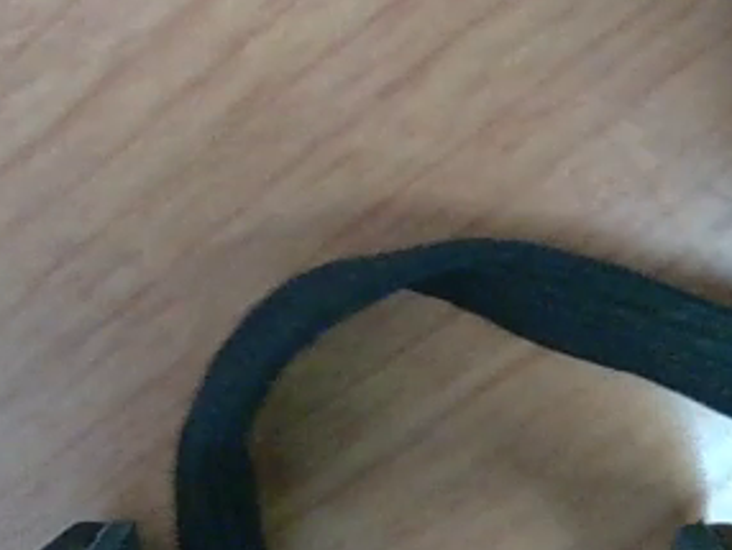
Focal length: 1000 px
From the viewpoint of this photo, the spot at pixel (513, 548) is 4 in away.
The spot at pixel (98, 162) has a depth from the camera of 4 in.
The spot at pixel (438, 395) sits 4 in from the camera.
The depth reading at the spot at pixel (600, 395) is 4 in.
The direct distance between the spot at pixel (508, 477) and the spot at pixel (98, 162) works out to 2 in.
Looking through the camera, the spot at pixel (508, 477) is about 4 in away.
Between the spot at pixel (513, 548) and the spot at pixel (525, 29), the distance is 2 in.
